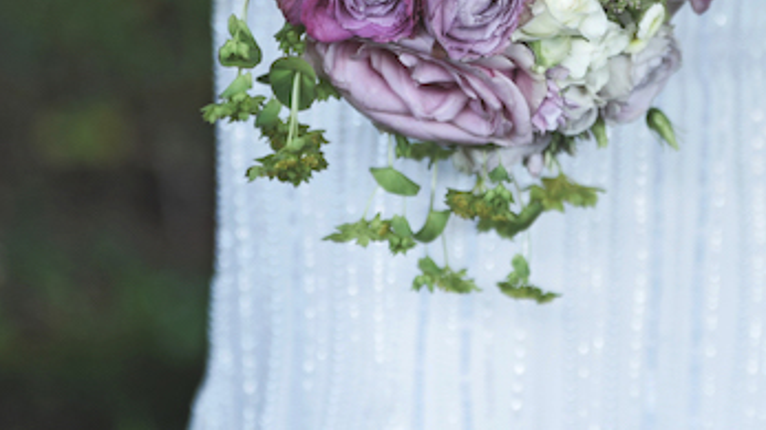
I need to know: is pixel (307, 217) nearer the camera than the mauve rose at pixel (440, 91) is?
nope
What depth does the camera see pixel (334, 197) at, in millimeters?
roughly 832 mm
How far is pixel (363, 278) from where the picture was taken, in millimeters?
roughly 809 mm
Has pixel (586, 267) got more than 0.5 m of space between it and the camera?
yep
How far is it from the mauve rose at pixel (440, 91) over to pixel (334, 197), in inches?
roughly 8.6 in
